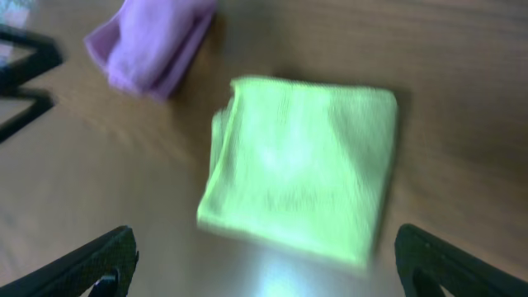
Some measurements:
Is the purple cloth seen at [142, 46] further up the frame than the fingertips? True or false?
True
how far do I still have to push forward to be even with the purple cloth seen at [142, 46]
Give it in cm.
26.9
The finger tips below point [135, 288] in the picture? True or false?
False
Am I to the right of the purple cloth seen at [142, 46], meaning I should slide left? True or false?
True
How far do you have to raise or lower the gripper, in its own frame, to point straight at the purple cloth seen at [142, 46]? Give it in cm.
4.9 up
